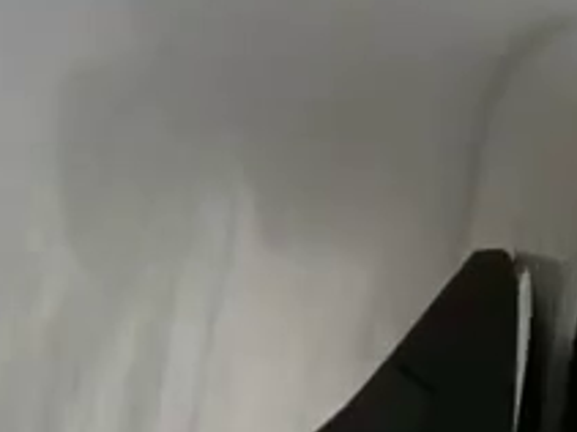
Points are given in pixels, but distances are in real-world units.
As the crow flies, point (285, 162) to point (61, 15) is 4.5 centimeters.
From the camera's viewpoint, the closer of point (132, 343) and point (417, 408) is point (417, 408).
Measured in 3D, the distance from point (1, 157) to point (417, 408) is 11.5 centimeters.
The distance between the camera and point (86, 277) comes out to 16.7 centimeters.
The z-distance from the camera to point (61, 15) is 15.7 centimeters.
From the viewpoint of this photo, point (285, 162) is 16.1 centimeters away.
